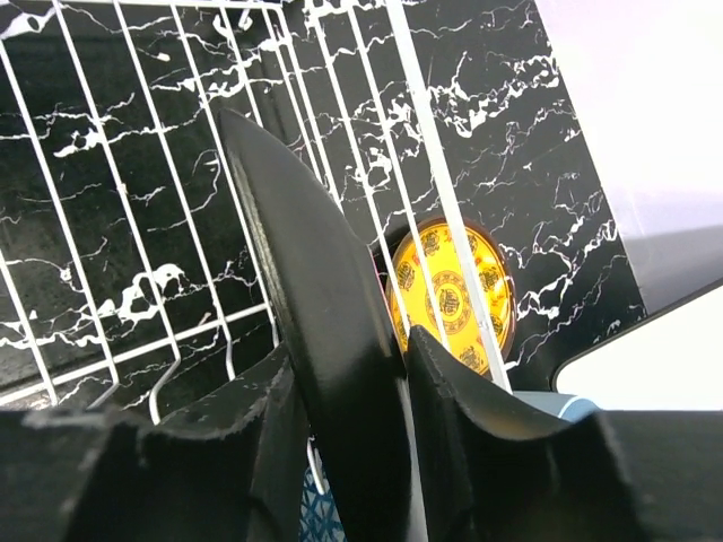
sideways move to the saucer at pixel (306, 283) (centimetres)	left: 1.4
